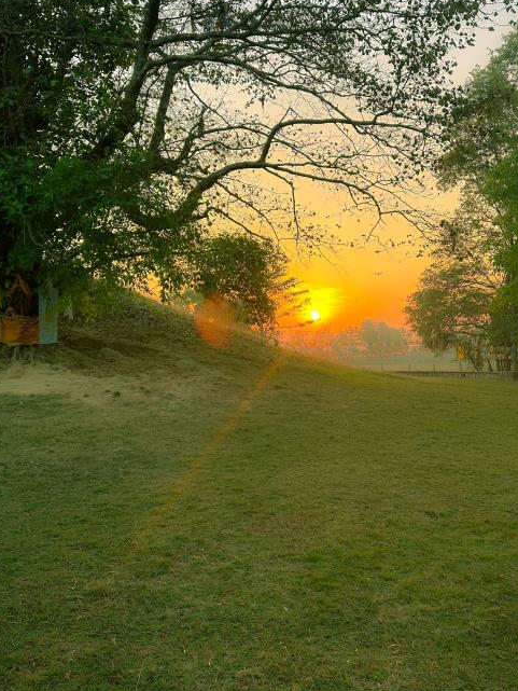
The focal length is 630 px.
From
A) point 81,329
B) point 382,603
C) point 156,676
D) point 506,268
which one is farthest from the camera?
point 506,268

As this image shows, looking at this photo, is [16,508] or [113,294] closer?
[16,508]

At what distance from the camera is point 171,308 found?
81.1 ft

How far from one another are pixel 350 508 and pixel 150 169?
32.1ft

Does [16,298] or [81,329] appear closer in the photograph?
[16,298]

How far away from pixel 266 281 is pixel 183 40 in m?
9.19

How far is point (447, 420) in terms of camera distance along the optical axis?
12.2 meters

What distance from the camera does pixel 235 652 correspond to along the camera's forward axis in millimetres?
3733

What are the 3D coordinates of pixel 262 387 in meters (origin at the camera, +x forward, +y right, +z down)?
(14.27, 0.07, 0.94)

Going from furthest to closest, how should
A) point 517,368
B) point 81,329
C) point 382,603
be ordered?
point 517,368 > point 81,329 > point 382,603

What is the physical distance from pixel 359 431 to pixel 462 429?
209cm

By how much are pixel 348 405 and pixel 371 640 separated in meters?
9.40

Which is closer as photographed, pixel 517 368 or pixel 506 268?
pixel 506 268

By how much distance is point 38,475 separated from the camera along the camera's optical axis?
7.49 m

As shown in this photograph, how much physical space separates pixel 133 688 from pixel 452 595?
2241 millimetres

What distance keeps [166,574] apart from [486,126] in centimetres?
1231

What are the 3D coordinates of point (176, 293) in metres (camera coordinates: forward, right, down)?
(14.06, -1.85, -1.16)

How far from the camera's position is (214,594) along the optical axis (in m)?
4.45

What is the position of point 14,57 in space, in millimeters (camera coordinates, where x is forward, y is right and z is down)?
(12548, -4958, -5831)

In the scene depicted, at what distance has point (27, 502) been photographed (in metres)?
6.55

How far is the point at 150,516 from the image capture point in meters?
6.11

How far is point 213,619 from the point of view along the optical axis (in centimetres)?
411

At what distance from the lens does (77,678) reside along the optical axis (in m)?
3.49
